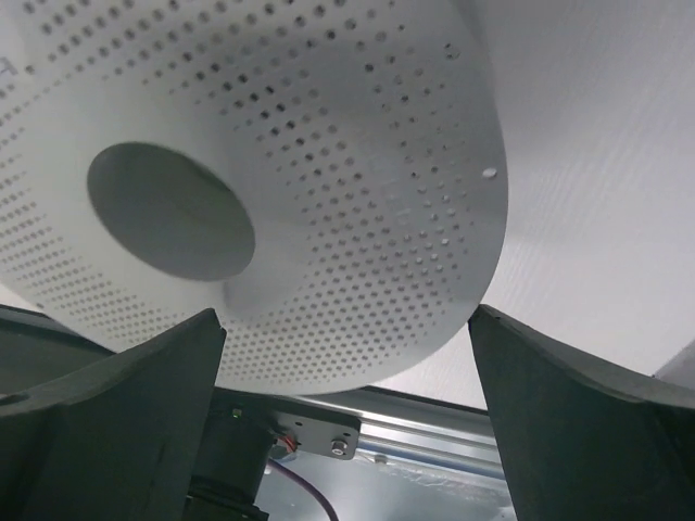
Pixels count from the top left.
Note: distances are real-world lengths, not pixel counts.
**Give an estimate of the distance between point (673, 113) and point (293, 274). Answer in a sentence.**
A string stretched from point (673, 113) to point (293, 274) would measure 5.4 in.

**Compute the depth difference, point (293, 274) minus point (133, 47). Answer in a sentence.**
The front-to-back separation from point (133, 47) back to point (293, 274) is 1.7 in.

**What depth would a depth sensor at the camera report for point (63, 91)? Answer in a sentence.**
Point (63, 91) sits 4.1 in from the camera.

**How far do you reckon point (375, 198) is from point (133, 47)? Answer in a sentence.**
The distance separating point (375, 198) and point (133, 47) is roughly 2.6 in.

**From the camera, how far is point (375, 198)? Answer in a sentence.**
From the viewpoint of this photo, point (375, 198) is 4.3 in away.

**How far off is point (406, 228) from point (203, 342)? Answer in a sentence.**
The actual distance between point (203, 342) and point (406, 228) is close to 2.8 in.

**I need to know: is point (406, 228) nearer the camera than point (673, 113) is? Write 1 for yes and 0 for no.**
1

